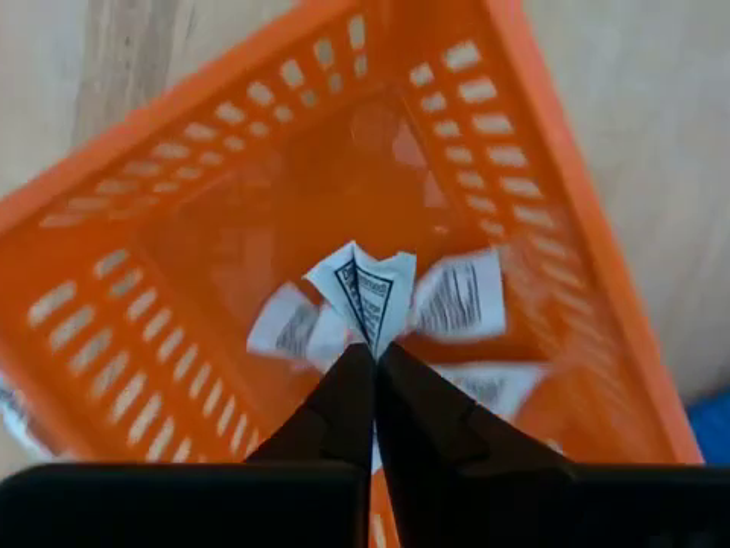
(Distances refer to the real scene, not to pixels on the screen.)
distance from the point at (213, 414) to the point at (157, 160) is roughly 7.6 cm
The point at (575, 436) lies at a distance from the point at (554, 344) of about 3.7 cm.
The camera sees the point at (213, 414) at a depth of 13.7 cm.
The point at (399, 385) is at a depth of 8.1 cm.
